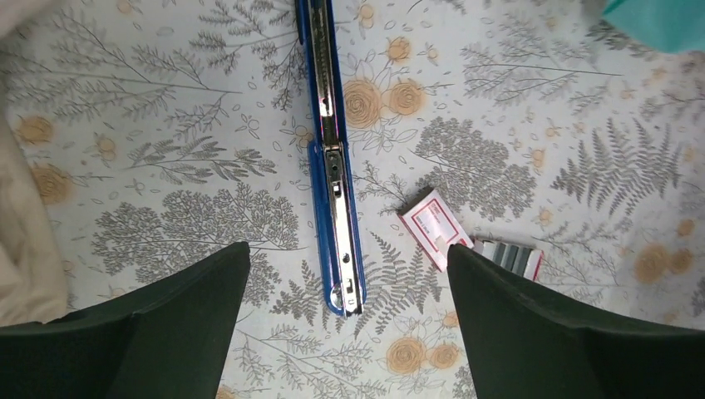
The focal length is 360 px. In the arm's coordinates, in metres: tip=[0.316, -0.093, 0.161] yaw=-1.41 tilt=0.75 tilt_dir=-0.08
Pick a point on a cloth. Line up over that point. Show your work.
Cloth: at (32, 278)
Spot straight below the gripper: (311, 199)
Offset right in the picture ~ -0.199 m
Offset up in the picture ~ -0.051 m
Picture right, in the arm's axes = (cos(yaw), sin(yaw)) = (cos(-1.41), sin(-1.41)) = (0.160, -0.987)
Picture up, in the arm's axes = (-sin(yaw), cos(yaw)) = (0.987, 0.160)
Move = offset right * picture right + offset up * picture up = -0.199 * (0.160, -0.987) + (-0.051) * (0.987, 0.160) = (-0.082, 0.188) m
New position = tip + move = (0.316, -0.093) + (-0.082, 0.188) = (0.234, 0.095) m
Length of the move = sqrt((-0.082)**2 + 0.188**2) = 0.205 m
Lined up before moving (within 0.02 m)? 0.205 >= 0.02, so no
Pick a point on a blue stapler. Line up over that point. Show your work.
Blue stapler: at (331, 176)
Spot straight below the gripper: (311, 199)
Offset right in the picture ~ 0.012 m
Offset up in the picture ~ 0.020 m
Picture right, in the arm's axes = (cos(yaw), sin(yaw)) = (cos(-1.41), sin(-1.41)) = (0.160, -0.987)
Picture up, in the arm's axes = (-sin(yaw), cos(yaw)) = (0.987, 0.160)
Move = offset right * picture right + offset up * picture up = 0.012 * (0.160, -0.987) + 0.020 * (0.987, 0.160) = (0.022, -0.009) m
New position = tip + move = (0.316, -0.093) + (0.022, -0.009) = (0.338, -0.102) m
Length of the move = sqrt(0.022**2 + (-0.009)**2) = 0.024 m
Lined up before moving (within 0.02 m)? 0.024 >= 0.02, so no
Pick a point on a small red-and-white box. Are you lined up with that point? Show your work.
Small red-and-white box: at (429, 220)
Spot straight below the gripper: (311, 199)
Offset right in the picture ~ 0.100 m
Offset up in the picture ~ -0.019 m
Picture right, in the arm's axes = (cos(yaw), sin(yaw)) = (cos(-1.41), sin(-1.41)) = (0.160, -0.987)
Picture up, in the arm's axes = (-sin(yaw), cos(yaw)) = (0.987, 0.160)
Move = offset right * picture right + offset up * picture up = 0.100 * (0.160, -0.987) + (-0.019) * (0.987, 0.160) = (-0.003, -0.102) m
New position = tip + move = (0.316, -0.093) + (-0.003, -0.102) = (0.313, -0.195) m
Length of the move = sqrt((-0.003)**2 + (-0.102)**2) = 0.102 m
Lined up (within 0.02 m)? 0.102 >= 0.02, so no
